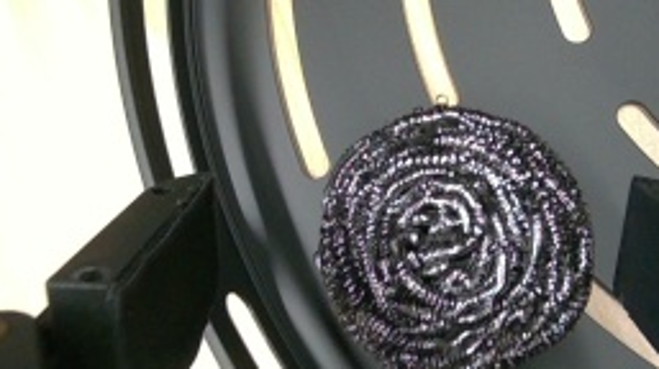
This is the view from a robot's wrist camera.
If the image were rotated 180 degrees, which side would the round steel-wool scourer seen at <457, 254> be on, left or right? Left.
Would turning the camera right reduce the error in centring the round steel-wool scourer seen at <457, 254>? Yes.
